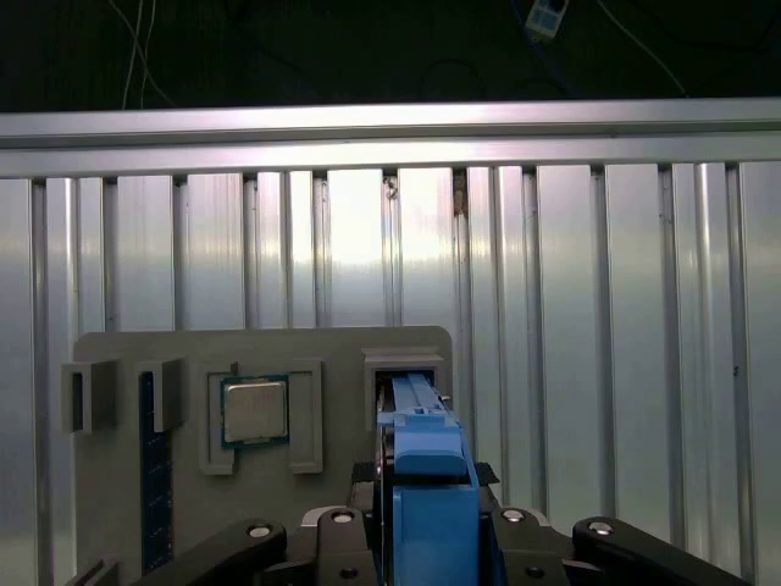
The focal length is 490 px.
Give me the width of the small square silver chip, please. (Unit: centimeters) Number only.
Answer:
3.2
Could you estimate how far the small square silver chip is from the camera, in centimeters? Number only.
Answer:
25.6
